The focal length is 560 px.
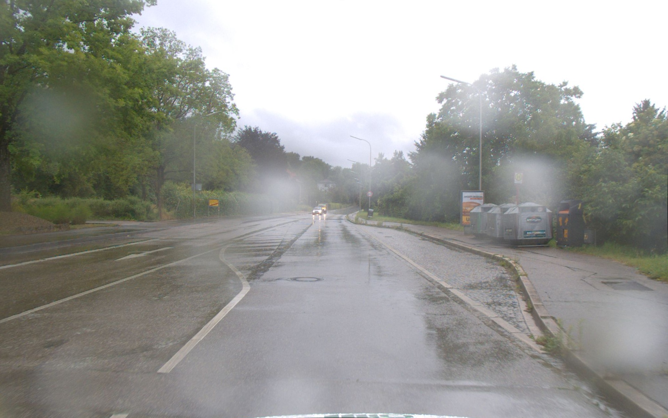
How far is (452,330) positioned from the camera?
726cm

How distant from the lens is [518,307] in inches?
357

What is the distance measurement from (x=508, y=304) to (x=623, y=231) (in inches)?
443

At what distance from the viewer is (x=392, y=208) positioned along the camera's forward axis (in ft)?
221

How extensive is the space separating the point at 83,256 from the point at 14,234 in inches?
360

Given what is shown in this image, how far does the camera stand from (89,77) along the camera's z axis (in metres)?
23.5

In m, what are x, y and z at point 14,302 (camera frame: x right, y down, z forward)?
(-4.99, 1.42, 8.64)

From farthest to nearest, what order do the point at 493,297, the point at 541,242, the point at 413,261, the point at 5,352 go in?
the point at 541,242 > the point at 413,261 > the point at 493,297 > the point at 5,352

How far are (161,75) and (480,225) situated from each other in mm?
16499

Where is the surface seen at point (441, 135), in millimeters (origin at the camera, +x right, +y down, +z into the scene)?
(7908, -5190, 43466)

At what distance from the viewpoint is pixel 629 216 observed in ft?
59.4

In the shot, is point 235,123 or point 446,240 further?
point 235,123

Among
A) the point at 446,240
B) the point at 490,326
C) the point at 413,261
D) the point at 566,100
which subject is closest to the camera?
the point at 490,326

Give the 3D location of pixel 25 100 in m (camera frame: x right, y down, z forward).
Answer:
(-15.06, -4.80, 26.91)

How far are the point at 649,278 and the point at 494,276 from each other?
3.24m

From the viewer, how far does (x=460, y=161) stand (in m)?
43.9

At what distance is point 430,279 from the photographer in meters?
12.3

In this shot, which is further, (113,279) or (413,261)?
(413,261)

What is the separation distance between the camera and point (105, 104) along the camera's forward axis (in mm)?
21797

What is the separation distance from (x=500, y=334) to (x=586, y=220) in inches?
575

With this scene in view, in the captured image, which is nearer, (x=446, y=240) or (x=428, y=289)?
(x=428, y=289)

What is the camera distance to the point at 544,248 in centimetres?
2019

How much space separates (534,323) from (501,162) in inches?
1430
